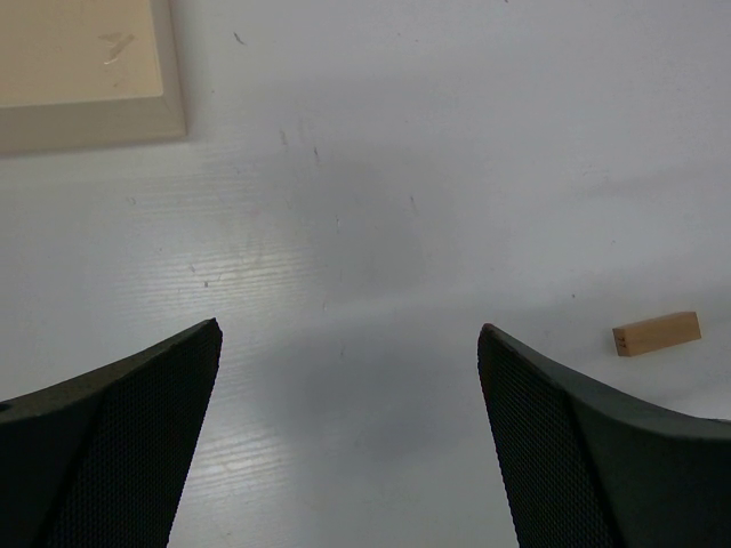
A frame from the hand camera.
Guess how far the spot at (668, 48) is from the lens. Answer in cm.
41.9 cm from the camera.
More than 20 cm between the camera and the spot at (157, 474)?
No.
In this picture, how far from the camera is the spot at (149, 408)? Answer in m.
It's 0.101 m away.
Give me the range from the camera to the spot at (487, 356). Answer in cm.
13.6 cm or so.
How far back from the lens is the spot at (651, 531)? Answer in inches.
Depth: 2.5 in.
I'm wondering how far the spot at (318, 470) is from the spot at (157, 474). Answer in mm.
256 mm
